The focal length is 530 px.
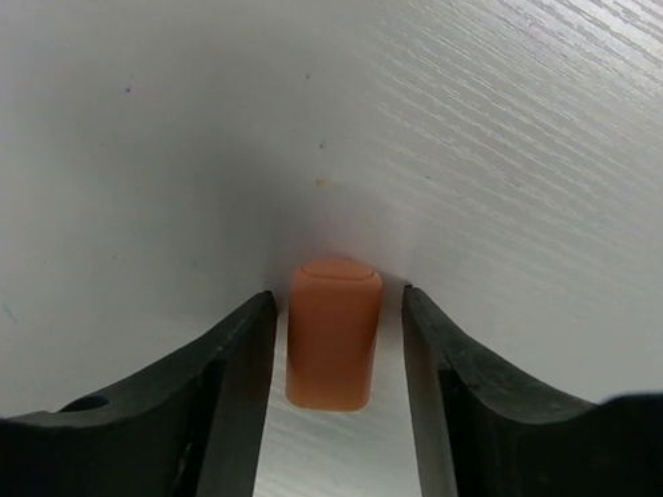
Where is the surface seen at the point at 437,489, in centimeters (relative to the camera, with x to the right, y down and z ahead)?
(1.6, 3.5, 7.8)

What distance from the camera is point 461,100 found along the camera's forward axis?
12.8 centimetres

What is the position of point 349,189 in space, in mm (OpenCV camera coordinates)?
(5, -16, 138)

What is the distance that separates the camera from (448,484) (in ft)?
0.223

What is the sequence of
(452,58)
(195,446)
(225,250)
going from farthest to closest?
(225,250) > (452,58) > (195,446)

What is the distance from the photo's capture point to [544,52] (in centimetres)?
12.3

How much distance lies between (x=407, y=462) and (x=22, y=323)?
12.4cm

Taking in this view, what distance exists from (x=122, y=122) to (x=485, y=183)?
0.094m

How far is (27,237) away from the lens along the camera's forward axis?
147 millimetres

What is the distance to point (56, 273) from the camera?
15.1 cm

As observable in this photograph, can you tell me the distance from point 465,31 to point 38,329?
0.144m

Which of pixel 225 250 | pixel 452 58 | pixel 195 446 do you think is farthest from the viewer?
pixel 225 250

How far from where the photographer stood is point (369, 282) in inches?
5.49

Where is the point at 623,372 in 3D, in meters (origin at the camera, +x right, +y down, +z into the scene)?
(0.088, 0.037, 0.154)

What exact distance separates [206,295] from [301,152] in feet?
0.162

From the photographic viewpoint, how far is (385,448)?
0.168 m

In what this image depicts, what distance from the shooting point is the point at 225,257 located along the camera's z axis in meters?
0.147

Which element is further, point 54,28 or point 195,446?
point 54,28

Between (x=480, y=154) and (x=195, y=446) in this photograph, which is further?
(x=480, y=154)

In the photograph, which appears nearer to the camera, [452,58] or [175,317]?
[452,58]

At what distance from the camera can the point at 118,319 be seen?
15.5 cm

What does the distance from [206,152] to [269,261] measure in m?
0.033

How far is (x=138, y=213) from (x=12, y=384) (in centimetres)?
7.2
